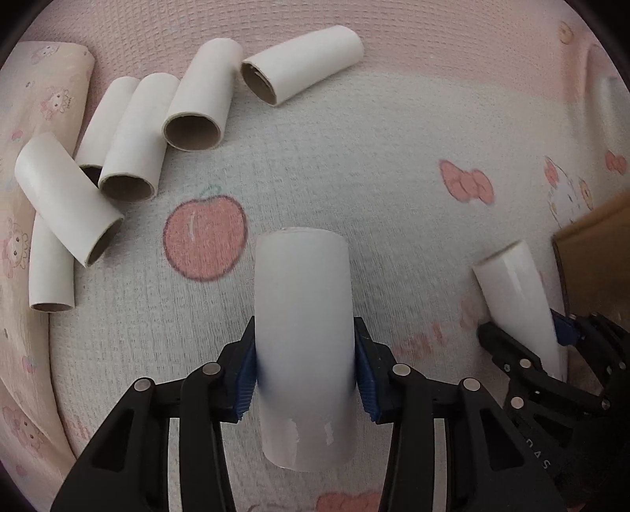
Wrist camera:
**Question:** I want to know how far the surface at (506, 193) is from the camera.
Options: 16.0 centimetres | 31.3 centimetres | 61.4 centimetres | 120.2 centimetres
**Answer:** 16.0 centimetres

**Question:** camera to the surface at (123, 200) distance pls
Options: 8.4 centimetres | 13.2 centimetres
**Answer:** 13.2 centimetres

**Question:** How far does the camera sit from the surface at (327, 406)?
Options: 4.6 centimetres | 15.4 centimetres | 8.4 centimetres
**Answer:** 8.4 centimetres

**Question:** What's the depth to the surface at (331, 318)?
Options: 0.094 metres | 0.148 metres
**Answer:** 0.094 metres

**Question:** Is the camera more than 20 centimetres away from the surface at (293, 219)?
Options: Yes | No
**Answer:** No

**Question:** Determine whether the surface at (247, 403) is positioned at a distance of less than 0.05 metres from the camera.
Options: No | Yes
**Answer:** No

